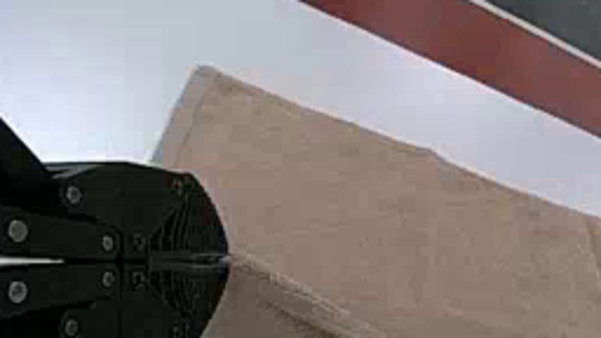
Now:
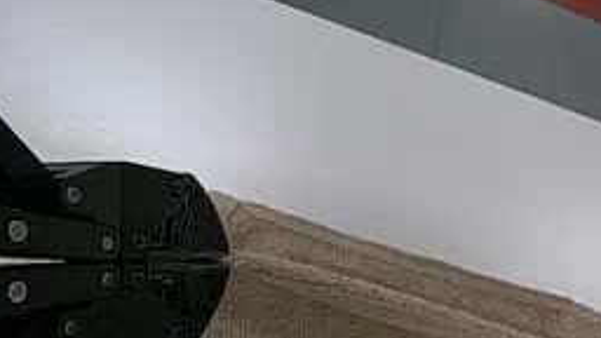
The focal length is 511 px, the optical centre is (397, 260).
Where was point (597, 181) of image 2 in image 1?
[441, 97]
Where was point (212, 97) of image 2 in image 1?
[185, 12]
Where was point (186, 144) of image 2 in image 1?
[172, 34]
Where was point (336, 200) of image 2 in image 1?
[274, 79]
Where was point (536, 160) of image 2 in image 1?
[401, 80]
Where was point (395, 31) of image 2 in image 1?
hidden
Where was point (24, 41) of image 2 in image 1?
out of view
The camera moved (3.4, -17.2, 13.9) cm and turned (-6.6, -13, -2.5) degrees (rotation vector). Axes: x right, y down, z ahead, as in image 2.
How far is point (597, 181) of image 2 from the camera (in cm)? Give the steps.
Same point in image 1: (441, 97)
Lens distortion: small
With the camera's turn undone = (441, 97) rotated by (6.6, 13, 2.5) degrees = (577, 24)
Disparity in y = 24 − 181 = -157 px
Pixels from centre = 24 − 260 = -236 px
Depth = (focal length × move down − pixels from centre × move ahead) ÷ disparity = (511 × (-17.2) − (-236) × 13.9) ÷ (-157) = (-8789.2 − (-3280.4)) ÷ (-157) = -5508.8 ÷ (-157) = 35.1 cm
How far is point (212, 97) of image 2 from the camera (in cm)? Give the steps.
Same point in image 1: (185, 12)
Lens distortion: small
With the camera's turn undone = (185, 12) rotated by (6.6, 13, 2.5) degrees = (314, -53)
Disparity in y = -53 − 97 = -150 px
Pixels from centre = -53 − 260 = -313 px
Depth = (focal length × move down − pixels from centre × move ahead) ÷ disparity = (511 × (-17.2) − (-313) × 13.9) ÷ (-150) = (-8789.2 − (-4350.7)) ÷ (-150) = -4438.5 ÷ (-150) = 29.6 cm
